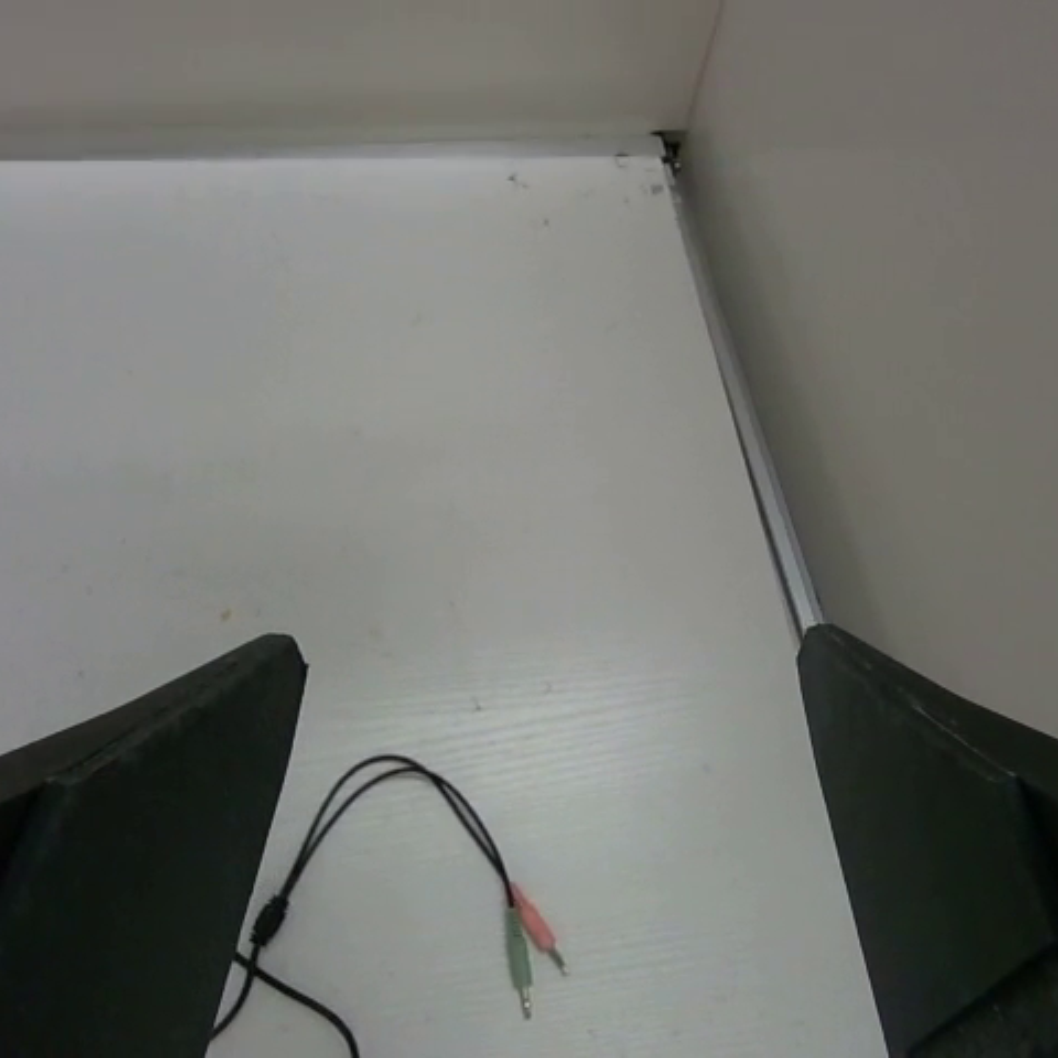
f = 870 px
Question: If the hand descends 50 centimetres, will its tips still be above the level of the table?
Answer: nope

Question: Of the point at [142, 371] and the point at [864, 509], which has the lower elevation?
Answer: the point at [142, 371]

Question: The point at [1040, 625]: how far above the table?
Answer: 12 centimetres

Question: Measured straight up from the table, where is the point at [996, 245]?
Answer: 19 centimetres

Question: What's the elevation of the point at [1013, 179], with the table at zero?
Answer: 21 centimetres

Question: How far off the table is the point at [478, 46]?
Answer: 6 centimetres

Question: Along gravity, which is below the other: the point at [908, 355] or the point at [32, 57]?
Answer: the point at [32, 57]

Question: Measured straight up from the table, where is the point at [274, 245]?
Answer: 0 centimetres

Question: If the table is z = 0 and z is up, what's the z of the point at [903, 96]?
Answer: 17 centimetres

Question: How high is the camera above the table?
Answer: 44 centimetres

